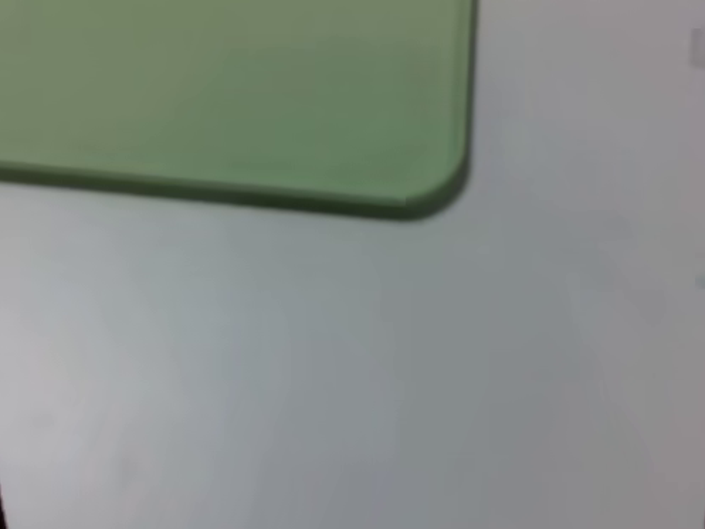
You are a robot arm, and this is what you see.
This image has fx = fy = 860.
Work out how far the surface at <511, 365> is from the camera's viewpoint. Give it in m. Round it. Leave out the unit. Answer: 0.37
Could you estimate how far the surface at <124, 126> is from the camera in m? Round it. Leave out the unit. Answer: 0.42
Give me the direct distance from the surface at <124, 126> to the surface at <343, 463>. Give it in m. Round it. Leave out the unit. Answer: 0.20
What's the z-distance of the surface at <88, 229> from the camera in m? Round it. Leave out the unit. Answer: 0.40
